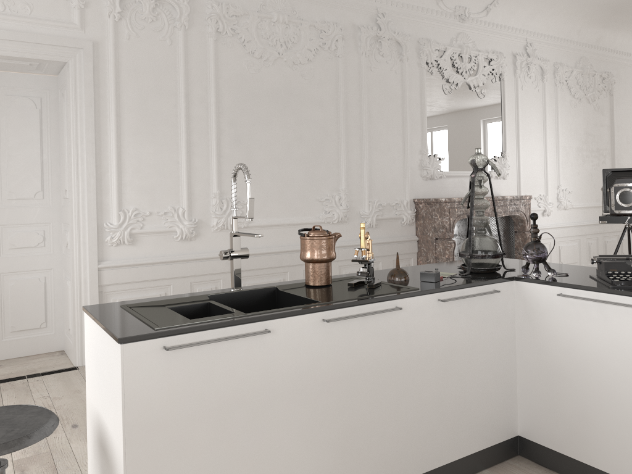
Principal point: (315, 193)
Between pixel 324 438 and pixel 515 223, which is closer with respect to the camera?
pixel 324 438

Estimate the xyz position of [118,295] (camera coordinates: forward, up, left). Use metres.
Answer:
(4.50, -0.84, 1.63)

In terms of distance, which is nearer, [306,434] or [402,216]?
[306,434]

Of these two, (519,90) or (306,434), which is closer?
(306,434)

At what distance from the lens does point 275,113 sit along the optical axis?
5.32 meters

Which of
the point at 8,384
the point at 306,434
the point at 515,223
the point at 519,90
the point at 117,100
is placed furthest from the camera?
the point at 519,90

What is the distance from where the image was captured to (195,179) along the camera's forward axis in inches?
192

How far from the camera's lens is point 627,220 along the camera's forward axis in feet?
18.4

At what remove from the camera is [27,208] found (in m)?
4.65

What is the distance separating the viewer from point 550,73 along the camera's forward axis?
768cm

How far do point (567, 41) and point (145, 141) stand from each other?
6.28 m

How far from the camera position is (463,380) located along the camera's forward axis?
249cm

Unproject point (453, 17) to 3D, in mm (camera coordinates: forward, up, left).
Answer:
(6633, 2137, -1677)

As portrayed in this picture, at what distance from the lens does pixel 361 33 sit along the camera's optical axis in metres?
5.88

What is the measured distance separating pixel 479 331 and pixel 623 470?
77cm

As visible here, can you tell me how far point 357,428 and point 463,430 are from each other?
0.61 metres

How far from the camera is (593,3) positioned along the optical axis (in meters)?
7.40

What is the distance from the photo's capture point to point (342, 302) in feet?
7.05

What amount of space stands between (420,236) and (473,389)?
374cm

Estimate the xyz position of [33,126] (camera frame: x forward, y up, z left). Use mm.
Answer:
(4678, 576, 2426)

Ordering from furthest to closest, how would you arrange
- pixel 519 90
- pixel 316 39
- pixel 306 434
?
pixel 519 90 → pixel 316 39 → pixel 306 434

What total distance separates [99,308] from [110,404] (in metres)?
0.44

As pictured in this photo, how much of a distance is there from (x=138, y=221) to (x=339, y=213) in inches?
80.0
